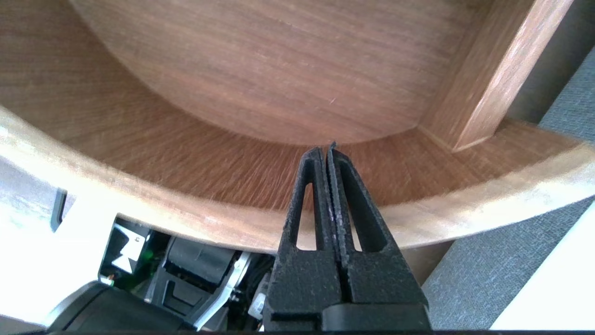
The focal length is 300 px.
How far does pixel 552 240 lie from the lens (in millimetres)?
419

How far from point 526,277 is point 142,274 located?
0.740 m

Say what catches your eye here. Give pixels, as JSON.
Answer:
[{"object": "drawer floor", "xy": [261, 70]}]

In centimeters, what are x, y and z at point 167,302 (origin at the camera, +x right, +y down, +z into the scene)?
(-28.2, 28.5, 64.1)

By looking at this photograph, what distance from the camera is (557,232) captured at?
0.415 m

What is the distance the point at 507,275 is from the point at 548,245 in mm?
82

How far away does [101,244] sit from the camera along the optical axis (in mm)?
589

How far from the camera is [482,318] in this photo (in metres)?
0.487

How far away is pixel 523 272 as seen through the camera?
17.49 inches

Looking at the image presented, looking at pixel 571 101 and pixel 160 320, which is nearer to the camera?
pixel 160 320

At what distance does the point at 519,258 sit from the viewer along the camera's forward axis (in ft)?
1.513

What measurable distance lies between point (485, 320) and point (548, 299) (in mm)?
118

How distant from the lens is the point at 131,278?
0.667 m

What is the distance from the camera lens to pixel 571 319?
1.158 ft

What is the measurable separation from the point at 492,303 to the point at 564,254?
0.141 m

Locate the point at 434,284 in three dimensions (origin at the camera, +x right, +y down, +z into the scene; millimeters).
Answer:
(297, 252, 651)

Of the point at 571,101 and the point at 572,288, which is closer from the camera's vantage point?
the point at 572,288
